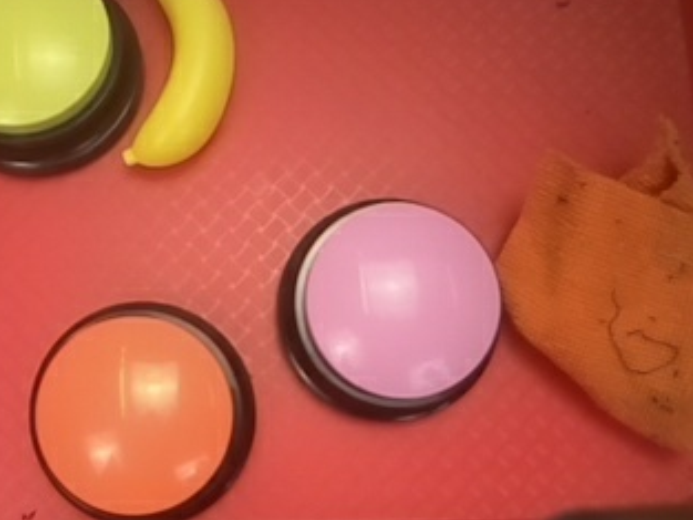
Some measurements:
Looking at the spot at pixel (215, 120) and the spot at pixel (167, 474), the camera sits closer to the spot at pixel (167, 474).
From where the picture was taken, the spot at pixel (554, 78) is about 34.0 cm away.
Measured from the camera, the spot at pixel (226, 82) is 31.2 cm away.
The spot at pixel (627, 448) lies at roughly 30.8 cm from the camera.
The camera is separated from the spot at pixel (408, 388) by 27.9 cm.
